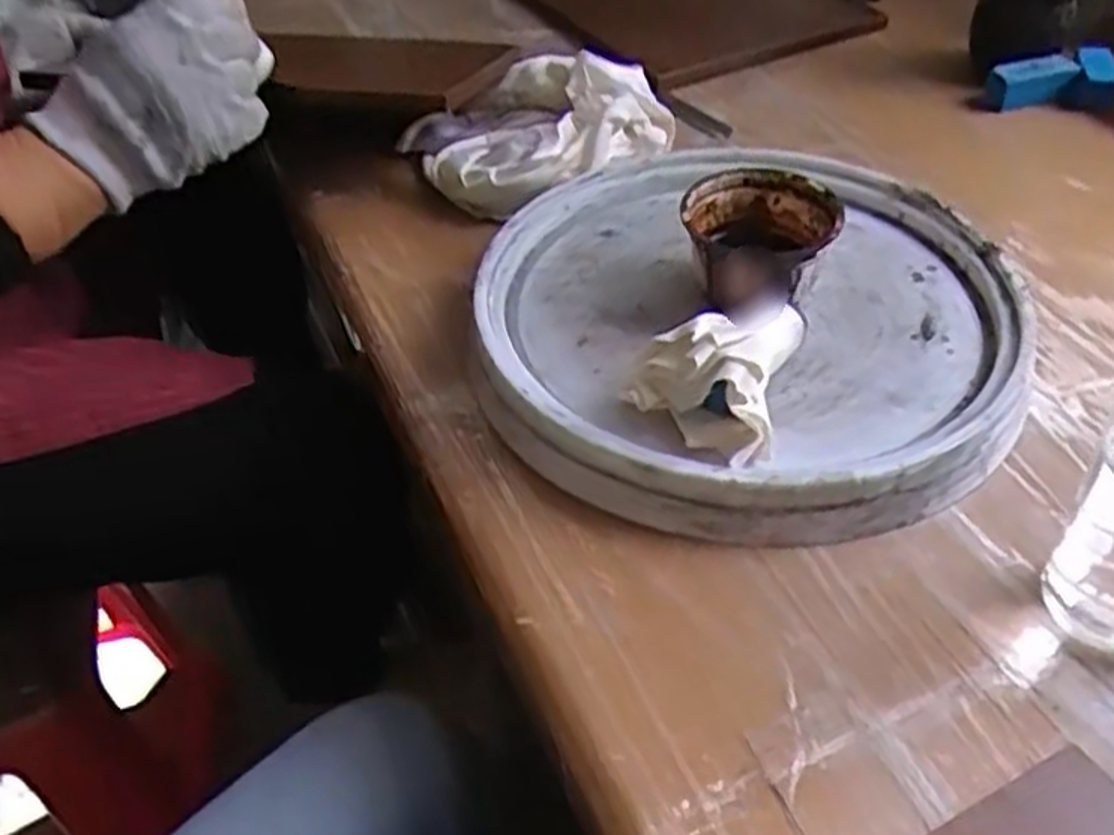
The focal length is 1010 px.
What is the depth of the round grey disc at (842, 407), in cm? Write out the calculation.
Edge pixels: (471, 347), (1034, 347)
Real span ≈ 30.4 cm
Span in pixels = 1034 − 471 = 563 px
Depth = focal length × real span / span in pixels = 1010 × 30.4 / 563 = 54.5 cm
